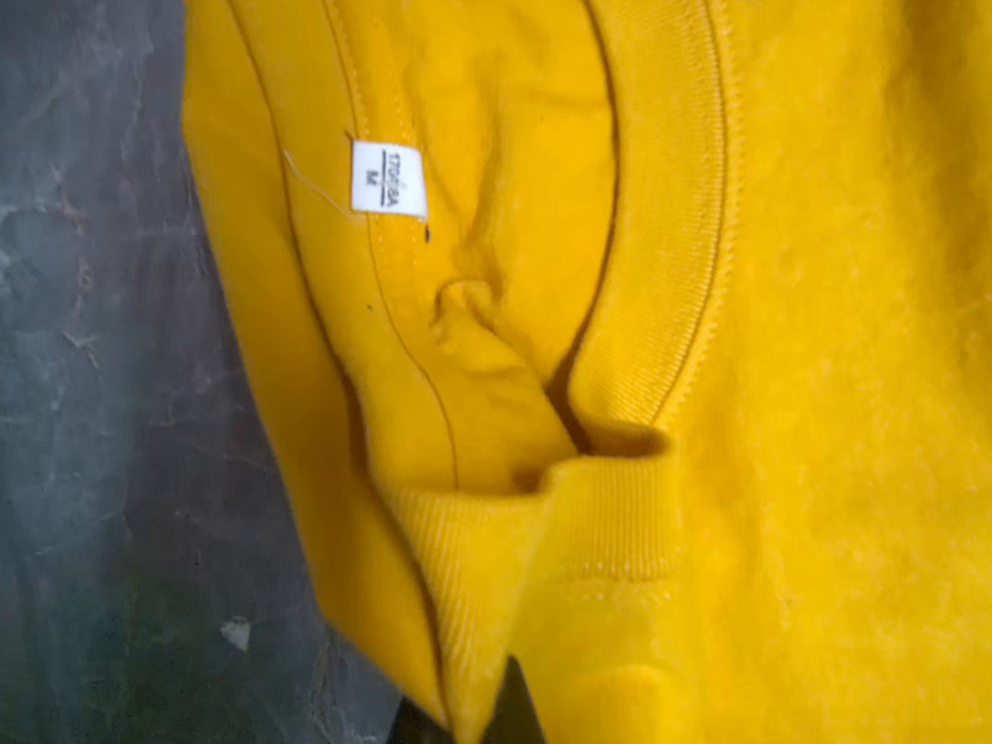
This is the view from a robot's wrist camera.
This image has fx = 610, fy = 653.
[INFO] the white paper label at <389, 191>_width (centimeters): 1.5
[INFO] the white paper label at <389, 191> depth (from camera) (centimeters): 12.6
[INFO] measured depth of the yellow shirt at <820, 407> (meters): 0.116
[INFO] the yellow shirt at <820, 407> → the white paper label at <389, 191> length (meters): 0.093
